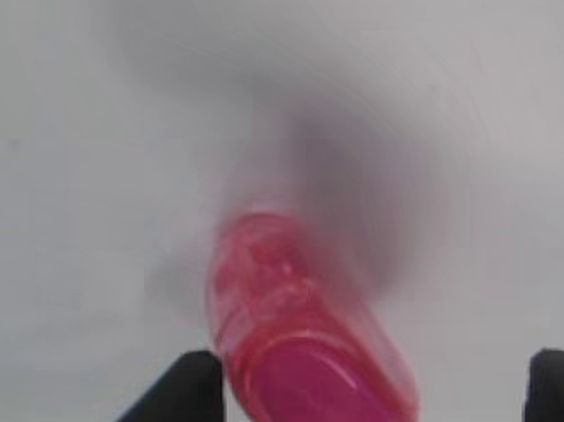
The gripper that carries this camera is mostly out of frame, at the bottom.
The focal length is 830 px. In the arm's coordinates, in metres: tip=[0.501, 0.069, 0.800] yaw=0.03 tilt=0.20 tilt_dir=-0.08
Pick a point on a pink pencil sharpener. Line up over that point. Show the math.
Pink pencil sharpener: at (302, 370)
Spot straight below the gripper: (378, 412)
Error right in the picture ≈ -0.011 m
Error up in the picture ≈ 0.009 m
Picture right, in the arm's axes = (cos(yaw), sin(yaw)) = (cos(0.03), sin(0.03)) = (1.000, 0.030)
Picture up, in the arm's axes = (-sin(yaw), cos(yaw)) = (-0.030, 1.000)
Move = error right * picture right + error up * picture up = -0.011 * (1.000, 0.030) + 0.009 * (-0.030, 1.000) = (-0.011, 0.009) m
Goal = tip + move = (0.501, 0.069) + (-0.011, 0.009) = (0.490, 0.078) m
Distance to move = sqrt((-0.011)^2 + 0.009^2) = 0.014 m
Lined up already (within 0.02 m)? 0.014 < 0.02, so yes
